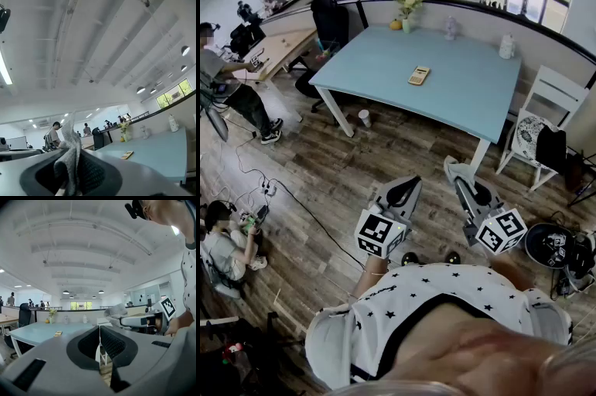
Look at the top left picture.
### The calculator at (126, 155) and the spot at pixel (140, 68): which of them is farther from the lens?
the spot at pixel (140, 68)

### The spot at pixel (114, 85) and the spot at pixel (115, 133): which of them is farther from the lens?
the spot at pixel (114, 85)

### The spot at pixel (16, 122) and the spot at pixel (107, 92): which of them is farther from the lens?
the spot at pixel (107, 92)

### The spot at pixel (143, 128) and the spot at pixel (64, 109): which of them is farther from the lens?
the spot at pixel (64, 109)

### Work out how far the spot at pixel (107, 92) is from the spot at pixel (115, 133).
3.58 m

